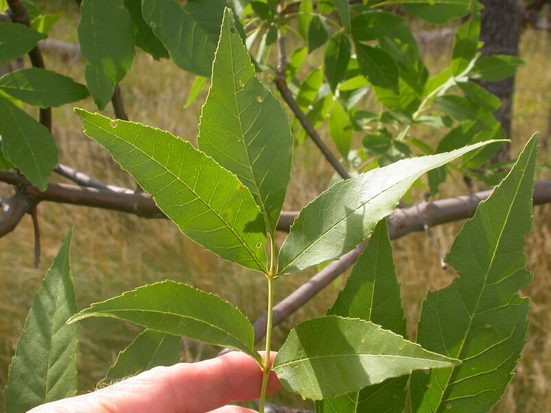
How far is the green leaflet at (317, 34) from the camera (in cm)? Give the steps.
Endpoints: (314, 16), (314, 50)
True span ≈ 2.9 cm
Span in the image = 50 - 16 = 34 px
Focal length ≈ 1240 px
Depth = focal length × true span / span in the image = 1240 × 2.9 / 34 = 105.8 cm
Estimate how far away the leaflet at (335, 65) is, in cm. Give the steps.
Endpoints: (343, 32), (329, 86)
True span ≈ 4.8 cm
Span in the image = √((343 - 329)² + (86 - 32)²) = 56 px
Depth = focal length × true span / span in the image = 1240 × 4.8 / 56 = 106.3 cm
